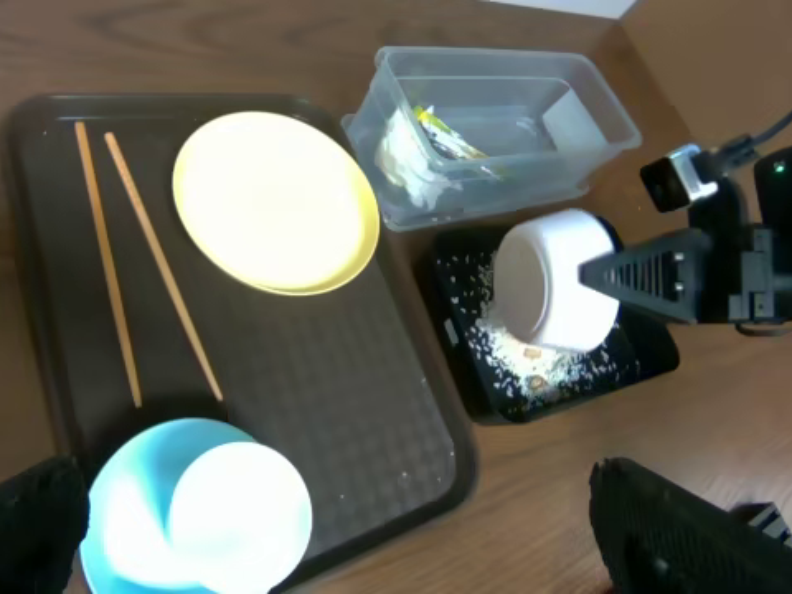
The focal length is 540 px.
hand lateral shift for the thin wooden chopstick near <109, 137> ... 19 cm left.
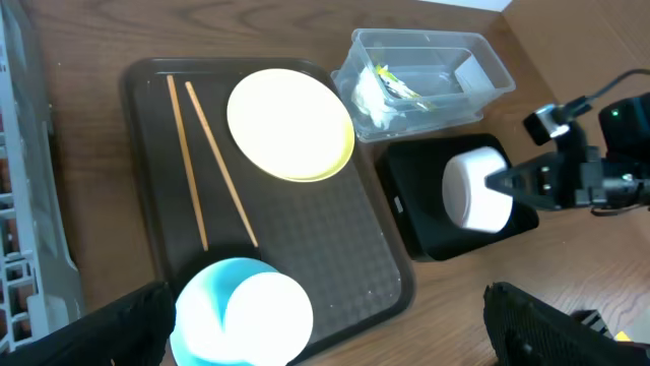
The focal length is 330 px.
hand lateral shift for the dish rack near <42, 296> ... 19 cm left.
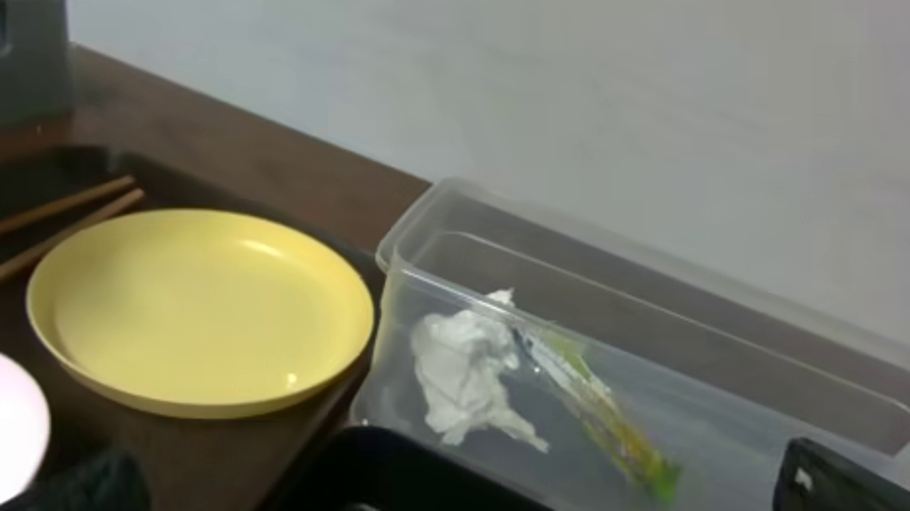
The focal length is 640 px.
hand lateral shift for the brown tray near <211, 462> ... 11 cm left.
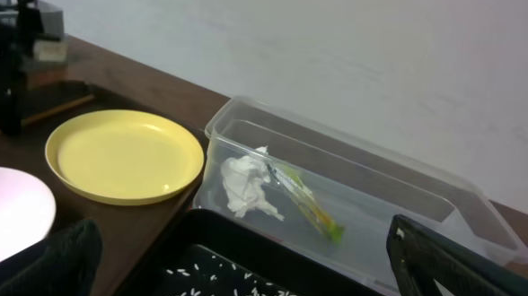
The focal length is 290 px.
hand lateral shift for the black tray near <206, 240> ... 3 cm left.
